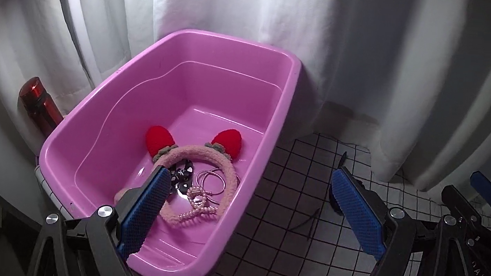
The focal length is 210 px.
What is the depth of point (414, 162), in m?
0.367
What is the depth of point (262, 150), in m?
0.203
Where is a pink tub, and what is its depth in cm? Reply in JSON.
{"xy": [196, 84], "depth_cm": 44.3}
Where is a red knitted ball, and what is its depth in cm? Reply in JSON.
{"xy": [231, 139], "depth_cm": 39.5}
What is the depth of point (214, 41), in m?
0.374
